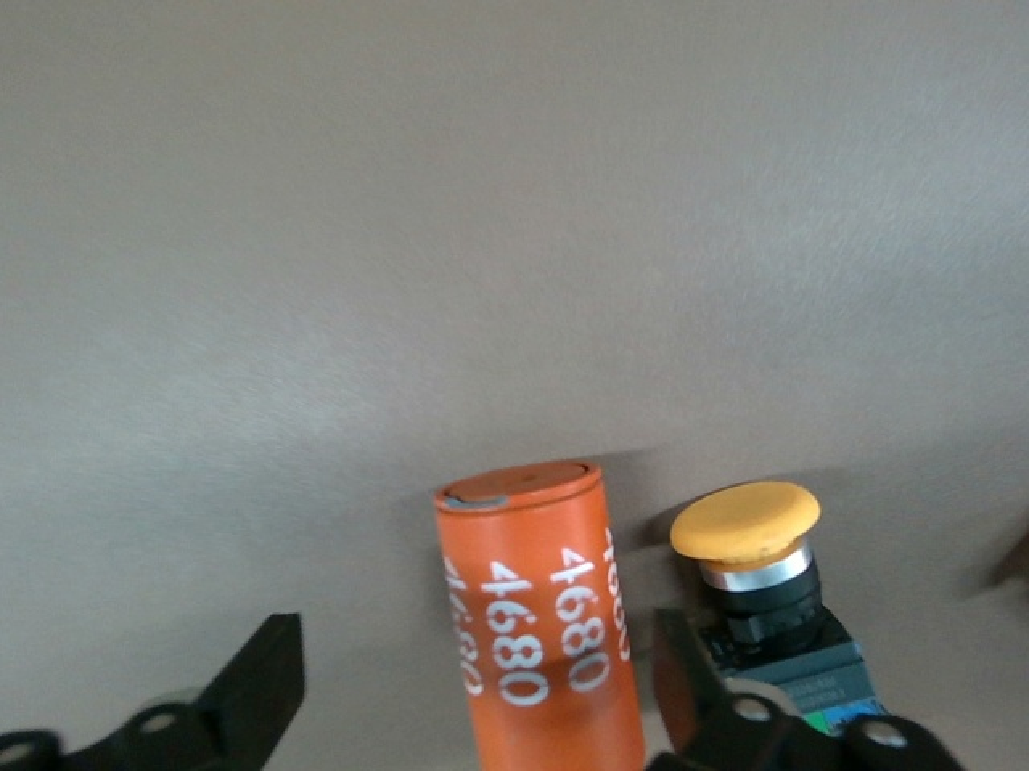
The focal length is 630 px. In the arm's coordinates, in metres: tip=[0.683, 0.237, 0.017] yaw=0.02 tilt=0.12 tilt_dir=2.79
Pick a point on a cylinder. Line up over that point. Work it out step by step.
Cylinder: pixel (539, 627)
Where the gripper would land: (480, 627)
Error right in the image ≈ 0.017 m
Error up in the image ≈ 0.007 m
Image right, in the arm's axes = (cos(yaw), sin(yaw)) = (cos(0.02), sin(0.02)) = (1.000, 0.020)
Image up, in the arm's axes = (-sin(yaw), cos(yaw)) = (-0.020, 1.000)
Move = error right · image right + error up · image up = 0.017 · (1.000, 0.020) + 0.007 · (-0.020, 1.000) = (0.017, 0.007) m
New position = tip + move = (0.683, 0.237) + (0.017, 0.007) = (0.700, 0.244) m
Length of the move = √(0.017² + 0.007²) = 0.018 m
Lined up to begin with (within 0.02 m)? 0.018 < 0.02, so yes
